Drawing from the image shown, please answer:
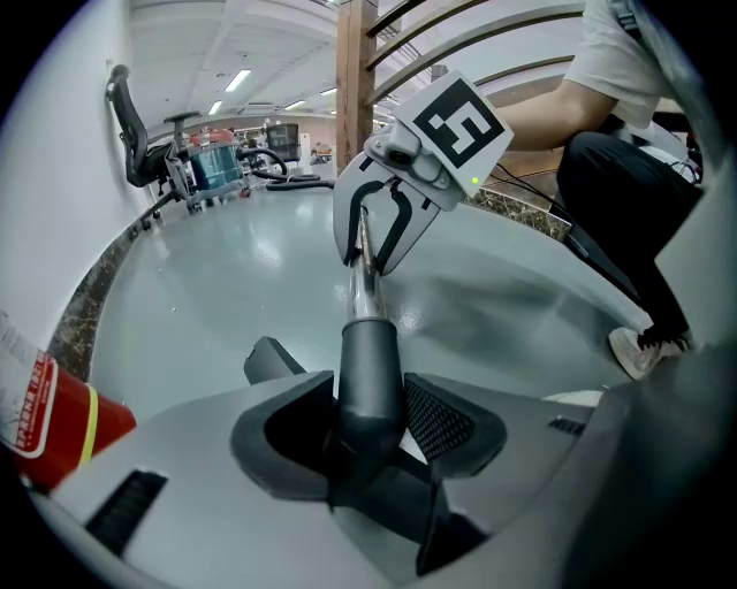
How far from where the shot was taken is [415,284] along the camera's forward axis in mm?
286

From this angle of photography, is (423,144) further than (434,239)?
No

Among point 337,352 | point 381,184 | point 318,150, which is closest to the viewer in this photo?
point 381,184

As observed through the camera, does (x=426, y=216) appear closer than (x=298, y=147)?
Yes

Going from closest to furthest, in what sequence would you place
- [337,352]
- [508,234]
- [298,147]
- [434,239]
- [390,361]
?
[390,361] < [337,352] < [434,239] < [508,234] < [298,147]

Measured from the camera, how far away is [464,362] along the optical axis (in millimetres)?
183

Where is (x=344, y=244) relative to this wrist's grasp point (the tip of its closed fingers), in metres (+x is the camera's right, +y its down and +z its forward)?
(-0.034, -0.103, 0.072)

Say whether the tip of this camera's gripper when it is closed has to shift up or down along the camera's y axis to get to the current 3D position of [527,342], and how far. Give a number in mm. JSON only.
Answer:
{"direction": "down", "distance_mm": 23}

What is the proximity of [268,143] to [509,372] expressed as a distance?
345.1 centimetres

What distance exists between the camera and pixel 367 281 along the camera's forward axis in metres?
0.140

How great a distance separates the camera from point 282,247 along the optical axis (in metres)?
0.370

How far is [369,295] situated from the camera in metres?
0.129

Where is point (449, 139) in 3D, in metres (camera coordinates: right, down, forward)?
(0.066, -0.124, 0.107)

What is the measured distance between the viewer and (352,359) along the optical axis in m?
0.098

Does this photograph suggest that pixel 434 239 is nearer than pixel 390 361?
No

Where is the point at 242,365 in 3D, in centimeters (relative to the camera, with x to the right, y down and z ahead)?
(-14.6, 8.6, 16.5)

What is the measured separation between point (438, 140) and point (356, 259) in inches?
5.42

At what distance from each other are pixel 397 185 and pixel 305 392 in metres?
0.185

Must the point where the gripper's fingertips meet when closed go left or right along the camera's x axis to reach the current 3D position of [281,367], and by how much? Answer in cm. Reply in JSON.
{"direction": "left", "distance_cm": 7.5}

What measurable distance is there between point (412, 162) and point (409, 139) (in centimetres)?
2.2

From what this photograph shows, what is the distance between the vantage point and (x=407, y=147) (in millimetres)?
115

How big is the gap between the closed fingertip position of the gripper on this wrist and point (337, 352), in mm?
93

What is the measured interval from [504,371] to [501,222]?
0.736 meters

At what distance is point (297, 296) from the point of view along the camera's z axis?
0.255 m

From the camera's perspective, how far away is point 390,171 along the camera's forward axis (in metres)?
0.150

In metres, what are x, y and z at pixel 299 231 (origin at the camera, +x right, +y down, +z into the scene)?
(-0.185, -0.159, 0.435)

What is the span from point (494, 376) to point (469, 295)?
0.143 metres
